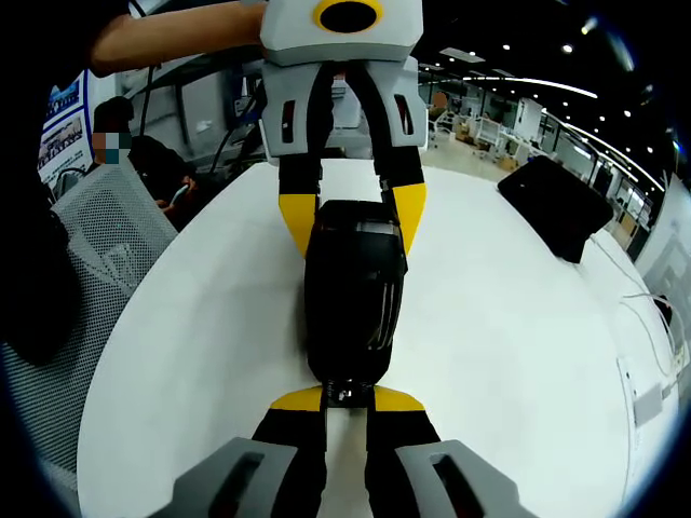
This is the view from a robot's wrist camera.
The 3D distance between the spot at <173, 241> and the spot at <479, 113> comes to 611.7 cm.
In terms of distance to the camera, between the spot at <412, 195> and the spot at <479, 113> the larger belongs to the spot at <479, 113>.
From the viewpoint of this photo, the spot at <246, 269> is 20.8 cm away.
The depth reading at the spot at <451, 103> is 384.7 cm.
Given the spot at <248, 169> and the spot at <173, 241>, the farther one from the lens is the spot at <248, 169>.
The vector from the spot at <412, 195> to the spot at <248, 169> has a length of 42.2 cm.
